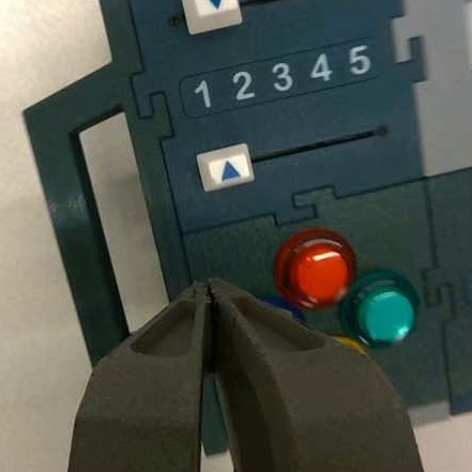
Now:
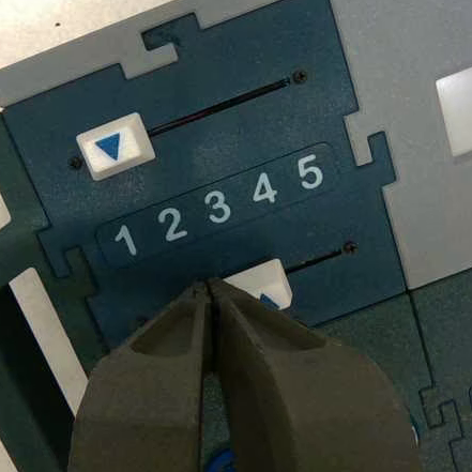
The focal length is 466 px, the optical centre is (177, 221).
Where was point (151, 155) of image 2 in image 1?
[238, 20]
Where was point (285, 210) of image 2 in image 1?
[335, 89]
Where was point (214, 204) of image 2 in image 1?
[279, 74]
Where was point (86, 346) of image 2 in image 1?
[154, 182]
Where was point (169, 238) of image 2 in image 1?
[239, 97]
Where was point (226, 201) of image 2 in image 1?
[289, 73]
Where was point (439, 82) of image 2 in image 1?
[470, 5]
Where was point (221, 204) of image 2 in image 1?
[285, 75]
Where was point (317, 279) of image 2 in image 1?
[354, 154]
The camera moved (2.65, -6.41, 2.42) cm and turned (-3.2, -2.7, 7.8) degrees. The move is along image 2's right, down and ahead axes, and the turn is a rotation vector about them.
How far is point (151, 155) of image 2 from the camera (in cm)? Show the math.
In image 1: (238, 20)
Lens distortion: small
Without the rotation = (238, 20) rotated by (3.2, 2.7, -7.8) degrees = (232, -21)
Parallax in y = -21 − 155 = -176 px
Pixels from centre = -21 − 221 = -242 px
Depth = (focal length × move down − pixels from centre × move ahead) ÷ parallax = (466 × (-6.41) − (-242) × 2.42) ÷ (-176) = (-2987.06 − (-585.64)) ÷ (-176) = -2401.42 ÷ (-176) = 13.6 cm
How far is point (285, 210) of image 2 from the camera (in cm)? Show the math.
In image 1: (335, 89)
Lens distortion: small
Without the rotation = (335, 89) rotated by (3.2, 2.7, -7.8) degrees = (341, 35)
Parallax in y = 35 − 210 = -175 px
Pixels from centre = 35 − 221 = -186 px
Depth = (focal length × move down − pixels from centre × move ahead) ÷ parallax = (466 × (-6.41) − (-186) × 2.42) ÷ (-175) = (-2987.06 − (-450.12)) ÷ (-175) = -2536.94 ÷ (-175) = 14.5 cm
